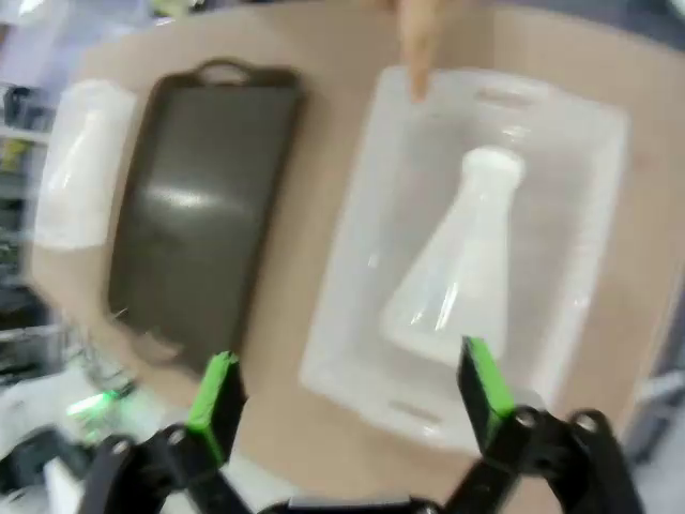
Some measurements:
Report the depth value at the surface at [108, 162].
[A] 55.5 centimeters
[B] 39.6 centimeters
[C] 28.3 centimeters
A

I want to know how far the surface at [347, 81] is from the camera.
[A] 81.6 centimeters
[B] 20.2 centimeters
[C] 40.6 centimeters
C

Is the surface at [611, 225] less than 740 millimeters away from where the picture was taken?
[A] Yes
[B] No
A

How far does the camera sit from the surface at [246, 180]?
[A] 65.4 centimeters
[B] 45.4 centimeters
B

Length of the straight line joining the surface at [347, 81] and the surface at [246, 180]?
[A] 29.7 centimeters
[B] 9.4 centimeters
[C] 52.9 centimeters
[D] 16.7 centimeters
D

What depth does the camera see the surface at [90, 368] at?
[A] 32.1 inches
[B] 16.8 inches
A

